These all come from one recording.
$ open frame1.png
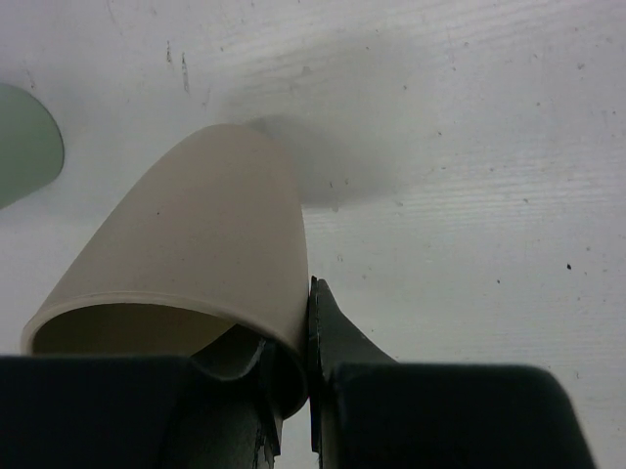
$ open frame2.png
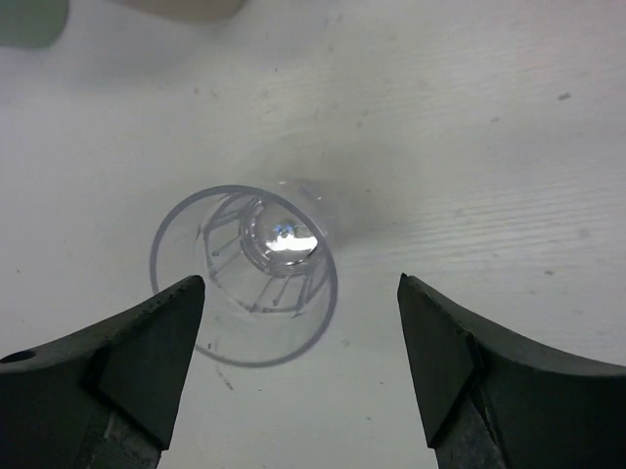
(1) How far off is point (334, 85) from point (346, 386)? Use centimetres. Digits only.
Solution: 20.2
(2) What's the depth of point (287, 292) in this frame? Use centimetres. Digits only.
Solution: 26.0
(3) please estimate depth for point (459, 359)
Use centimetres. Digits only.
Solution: 9.2
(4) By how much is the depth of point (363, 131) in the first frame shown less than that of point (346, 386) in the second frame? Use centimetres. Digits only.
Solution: 7.9
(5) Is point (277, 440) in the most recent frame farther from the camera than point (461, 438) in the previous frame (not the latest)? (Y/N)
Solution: Y
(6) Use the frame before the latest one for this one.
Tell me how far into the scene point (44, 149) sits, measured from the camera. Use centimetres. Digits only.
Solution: 20.9
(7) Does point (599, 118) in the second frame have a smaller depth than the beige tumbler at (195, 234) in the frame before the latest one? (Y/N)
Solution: N
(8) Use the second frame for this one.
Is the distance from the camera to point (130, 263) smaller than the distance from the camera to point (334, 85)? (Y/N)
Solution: N
